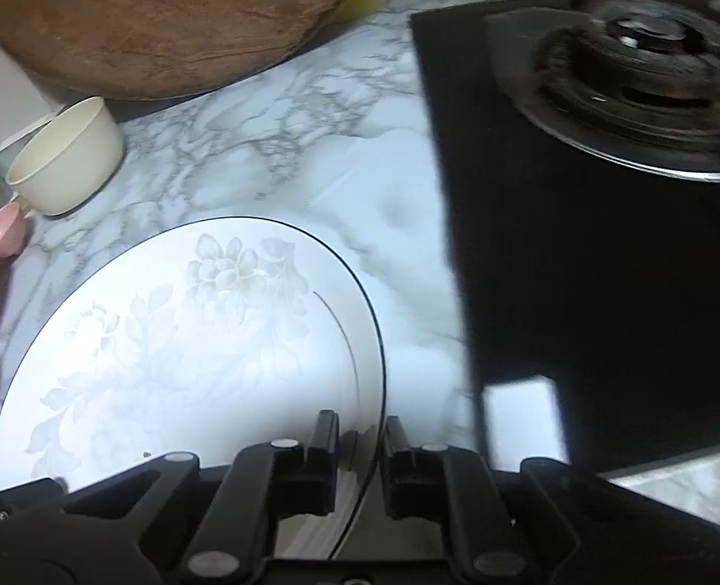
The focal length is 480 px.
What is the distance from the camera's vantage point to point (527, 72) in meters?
0.24

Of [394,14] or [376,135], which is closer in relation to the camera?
[376,135]

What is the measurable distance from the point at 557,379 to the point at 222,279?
0.440ft

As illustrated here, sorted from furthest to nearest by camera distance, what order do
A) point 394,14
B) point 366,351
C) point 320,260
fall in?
1. point 394,14
2. point 320,260
3. point 366,351

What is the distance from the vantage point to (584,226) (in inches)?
7.77

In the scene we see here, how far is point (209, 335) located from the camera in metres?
0.19

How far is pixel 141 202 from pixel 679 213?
33.5 cm

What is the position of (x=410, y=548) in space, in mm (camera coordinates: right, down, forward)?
(16, 80, 137)

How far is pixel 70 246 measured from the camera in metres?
0.33

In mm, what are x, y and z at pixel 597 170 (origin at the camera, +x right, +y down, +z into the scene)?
(116, -61, 215)

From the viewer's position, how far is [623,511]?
0.07m

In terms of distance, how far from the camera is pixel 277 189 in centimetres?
28.4

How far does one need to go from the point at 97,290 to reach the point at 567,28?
0.28 meters

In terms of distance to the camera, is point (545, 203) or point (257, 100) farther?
point (257, 100)

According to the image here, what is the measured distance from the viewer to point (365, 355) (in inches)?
5.85

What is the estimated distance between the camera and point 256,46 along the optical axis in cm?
37.7

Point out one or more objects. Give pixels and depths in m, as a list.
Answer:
- black gas stove (664, 206): 0.190 m

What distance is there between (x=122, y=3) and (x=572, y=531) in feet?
1.44
